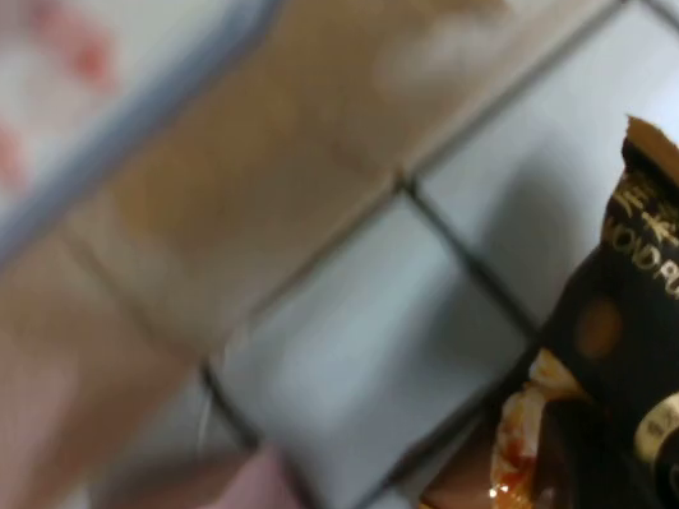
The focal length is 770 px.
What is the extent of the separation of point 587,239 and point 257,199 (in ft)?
0.194

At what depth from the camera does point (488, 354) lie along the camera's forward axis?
13.4cm

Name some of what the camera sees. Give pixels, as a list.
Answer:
- dark puffed-snack pack (654, 399)

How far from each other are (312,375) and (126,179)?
5.2cm

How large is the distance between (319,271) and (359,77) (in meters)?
0.036

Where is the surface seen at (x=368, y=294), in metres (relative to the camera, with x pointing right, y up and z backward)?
(0.005, -0.007, -0.138)

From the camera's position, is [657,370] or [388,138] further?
[388,138]

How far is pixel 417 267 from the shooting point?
0.137 metres

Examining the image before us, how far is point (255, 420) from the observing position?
14.1 centimetres

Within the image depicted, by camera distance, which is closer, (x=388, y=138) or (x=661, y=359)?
(x=661, y=359)

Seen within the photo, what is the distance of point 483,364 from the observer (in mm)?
134

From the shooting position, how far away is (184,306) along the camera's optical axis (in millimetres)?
144

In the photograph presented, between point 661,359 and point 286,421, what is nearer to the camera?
point 661,359

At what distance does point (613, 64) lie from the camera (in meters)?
0.131

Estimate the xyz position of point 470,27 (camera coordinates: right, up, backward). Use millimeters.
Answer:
(23, 40, -136)

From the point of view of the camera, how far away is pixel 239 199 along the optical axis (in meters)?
0.144

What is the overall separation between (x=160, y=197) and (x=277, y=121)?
0.027 metres

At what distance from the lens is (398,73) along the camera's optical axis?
0.139 metres
